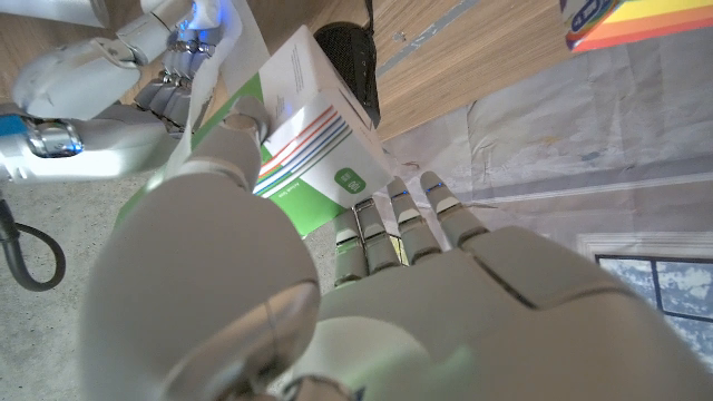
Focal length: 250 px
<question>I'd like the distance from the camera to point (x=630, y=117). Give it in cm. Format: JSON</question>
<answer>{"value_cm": 35.2}</answer>
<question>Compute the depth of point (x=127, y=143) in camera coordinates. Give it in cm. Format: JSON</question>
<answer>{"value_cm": 19.8}</answer>
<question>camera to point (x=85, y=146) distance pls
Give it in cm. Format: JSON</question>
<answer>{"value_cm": 18.0}</answer>
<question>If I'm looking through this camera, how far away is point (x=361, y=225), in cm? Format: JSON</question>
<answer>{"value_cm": 14.6}</answer>
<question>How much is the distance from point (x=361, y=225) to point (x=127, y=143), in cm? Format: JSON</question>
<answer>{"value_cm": 20.0}</answer>
